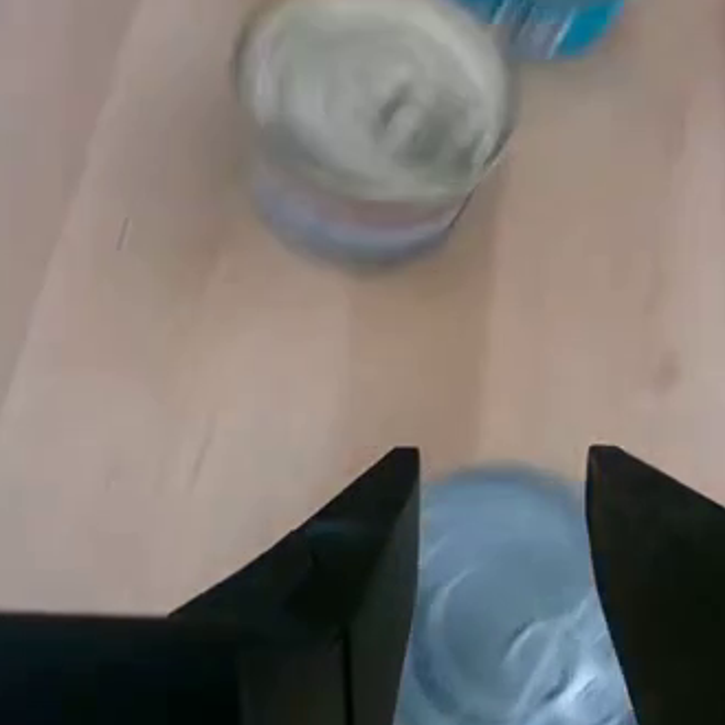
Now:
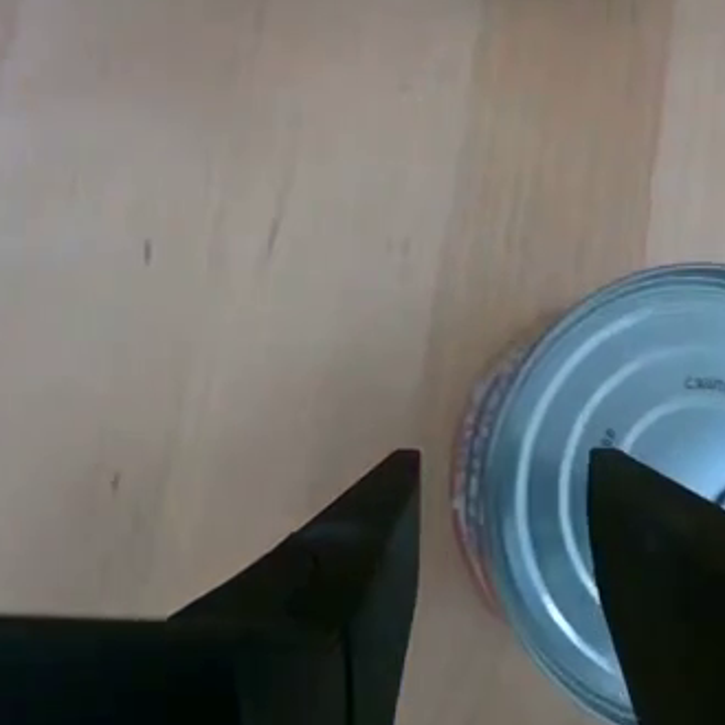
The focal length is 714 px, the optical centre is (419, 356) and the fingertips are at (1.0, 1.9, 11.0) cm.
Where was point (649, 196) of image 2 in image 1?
[478, 414]
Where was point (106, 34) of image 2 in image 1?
[95, 318]
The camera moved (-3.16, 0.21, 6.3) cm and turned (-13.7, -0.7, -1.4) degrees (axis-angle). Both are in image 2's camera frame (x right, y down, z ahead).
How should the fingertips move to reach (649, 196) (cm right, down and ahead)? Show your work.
In image 1: (478, 414)
Lens distortion: small
Without the rotation = (478, 414) rotated by (13.7, 0.7, 1.4) degrees = (488, 244)
Shift in x = 488 - 649 = -161 px
Pixels from centre = 488 - 419 = 69 px
Depth = (focal length × move right - pixels from centre × move ahead) / shift = (714 × (-3.16) - 69 × 6.3) / (-161) = (-2256.24 - 434.7) / (-161) = -2690.94 / (-161) = 16.7 cm
Right of the camera = (x - centre x) × depth / focal length = (649 - 419) × 16.7 / 714 = 5.4 cm
Down from the camera = (y - centre y) × depth / focal length = (196 - 356) × 16.7 / 714 = -3.7 cm
Offset = (right, down, depth) - fingertips = (5.4, -3.7, 16.7) - (1.0, 1.9, 11.0) = (4.4, -5.6, 5.7) cm
Between the fingers? no
